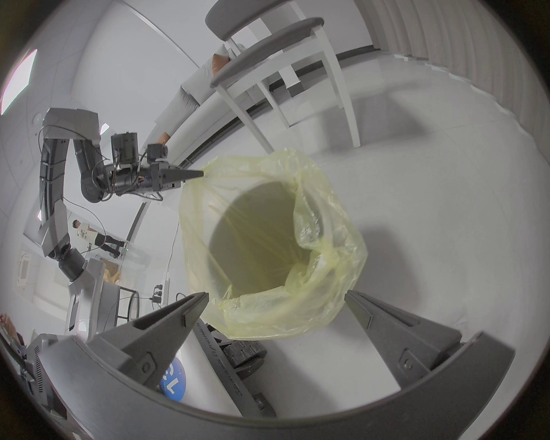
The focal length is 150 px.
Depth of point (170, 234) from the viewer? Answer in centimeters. 105.2
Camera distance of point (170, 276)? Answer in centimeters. 77.1
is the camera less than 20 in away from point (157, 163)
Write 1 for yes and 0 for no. 1
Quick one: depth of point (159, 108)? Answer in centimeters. 137.9
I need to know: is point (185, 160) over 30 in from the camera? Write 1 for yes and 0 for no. 1
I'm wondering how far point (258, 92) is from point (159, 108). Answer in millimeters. 1559
